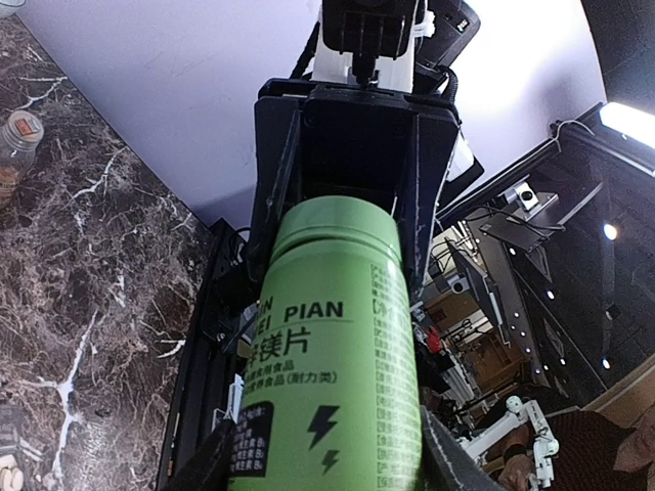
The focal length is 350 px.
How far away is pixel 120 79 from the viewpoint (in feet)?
1.711

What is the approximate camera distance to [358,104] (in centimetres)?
14.5

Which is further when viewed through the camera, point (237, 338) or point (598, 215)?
point (598, 215)

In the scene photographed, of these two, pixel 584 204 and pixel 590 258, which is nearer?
pixel 584 204

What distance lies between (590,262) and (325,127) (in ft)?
15.290

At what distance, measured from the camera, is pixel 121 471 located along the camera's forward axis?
228 millimetres

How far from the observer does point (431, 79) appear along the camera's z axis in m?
0.218

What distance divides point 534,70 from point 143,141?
0.801 meters

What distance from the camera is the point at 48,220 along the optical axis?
12.08 inches

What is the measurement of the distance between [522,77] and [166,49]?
2.266ft

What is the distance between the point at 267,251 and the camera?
0.121 metres

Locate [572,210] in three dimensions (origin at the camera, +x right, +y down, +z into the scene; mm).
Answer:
(486, -71, 549)

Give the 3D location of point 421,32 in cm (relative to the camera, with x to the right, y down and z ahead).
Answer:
(4.7, -9.8, 13.5)

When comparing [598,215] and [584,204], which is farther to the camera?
[598,215]

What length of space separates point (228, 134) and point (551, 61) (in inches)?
27.01

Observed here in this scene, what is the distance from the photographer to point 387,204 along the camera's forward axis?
177 mm

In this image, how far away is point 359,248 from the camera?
3.90 inches

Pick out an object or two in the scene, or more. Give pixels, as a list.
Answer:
- small capped vial (17, 129)
